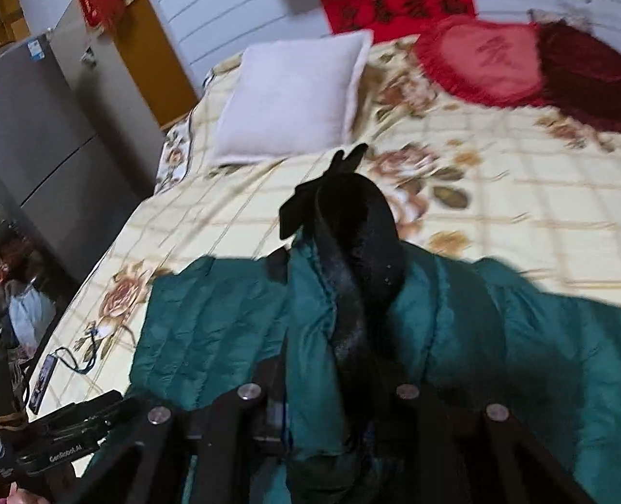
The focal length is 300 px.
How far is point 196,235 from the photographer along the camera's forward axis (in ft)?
1.88

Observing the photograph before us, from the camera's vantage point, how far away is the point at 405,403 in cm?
6.9

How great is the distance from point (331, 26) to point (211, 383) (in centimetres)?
104.7

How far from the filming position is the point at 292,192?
55.4cm

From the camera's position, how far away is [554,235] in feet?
0.90

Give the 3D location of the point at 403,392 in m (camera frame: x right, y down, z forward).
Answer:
(0.026, 0.039, 0.073)

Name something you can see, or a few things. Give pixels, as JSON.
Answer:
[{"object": "grey fridge", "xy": [31, 131]}]

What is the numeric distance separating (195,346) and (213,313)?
43 millimetres

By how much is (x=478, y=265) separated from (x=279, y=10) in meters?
1.05

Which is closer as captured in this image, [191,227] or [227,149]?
[191,227]

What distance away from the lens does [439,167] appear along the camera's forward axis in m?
0.45

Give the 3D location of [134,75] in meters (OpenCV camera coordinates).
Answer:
(-0.869, -0.866, 1.074)

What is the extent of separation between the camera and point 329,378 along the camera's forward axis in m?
0.08

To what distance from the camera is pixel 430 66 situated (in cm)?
70.4

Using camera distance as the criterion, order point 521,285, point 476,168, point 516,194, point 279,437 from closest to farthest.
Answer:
1. point 279,437
2. point 521,285
3. point 516,194
4. point 476,168

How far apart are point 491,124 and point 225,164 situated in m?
0.72

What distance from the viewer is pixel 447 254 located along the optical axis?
324 millimetres

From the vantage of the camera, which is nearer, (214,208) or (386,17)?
(214,208)
